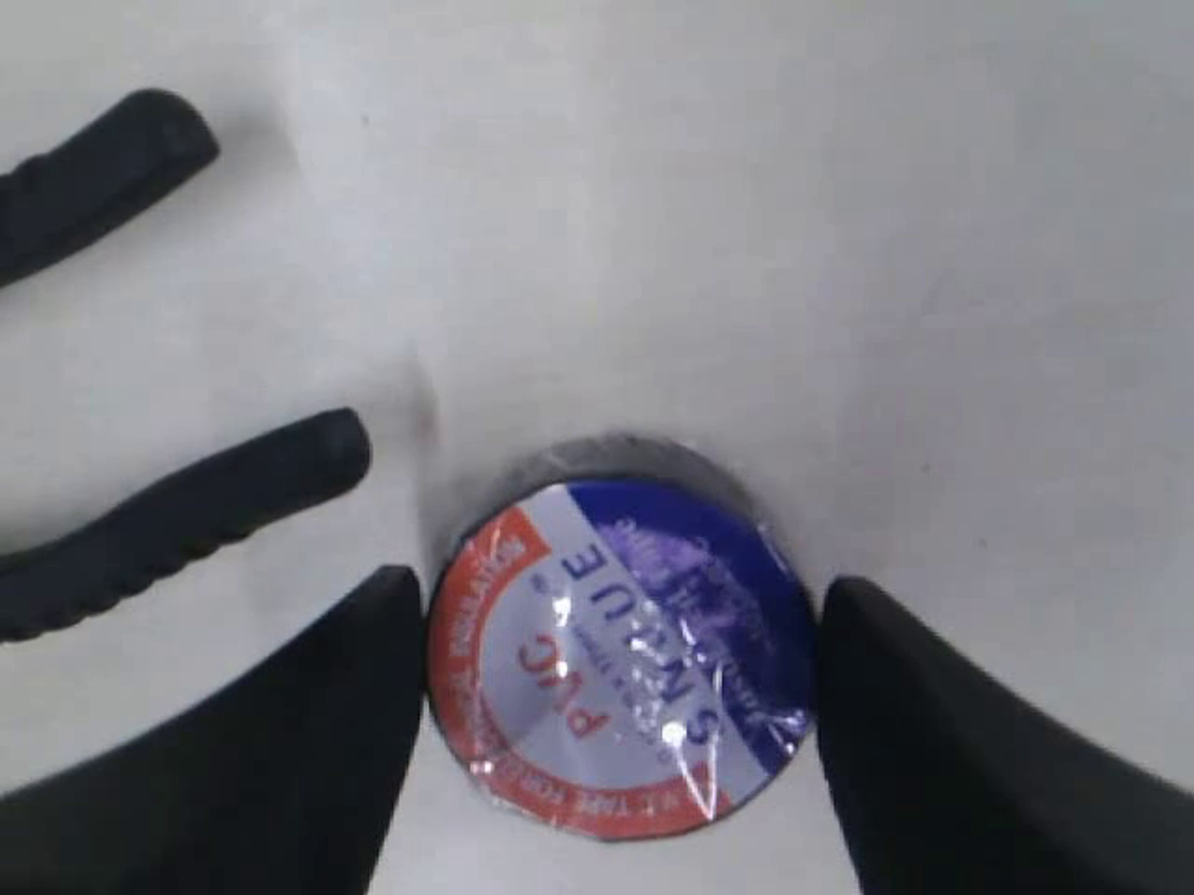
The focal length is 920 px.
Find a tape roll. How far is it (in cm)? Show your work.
Pixel: (620, 651)
Edges: (622, 437), (622, 838)
Size in the image = 838 - 437 = 401 px
Real size ≈ 5.3 cm
Distance = focal length * real size / size in the image = 920 * 5.3 / 401 = 12.2 cm
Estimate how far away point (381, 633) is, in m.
0.100
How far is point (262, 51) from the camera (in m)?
0.120
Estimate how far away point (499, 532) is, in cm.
11.6
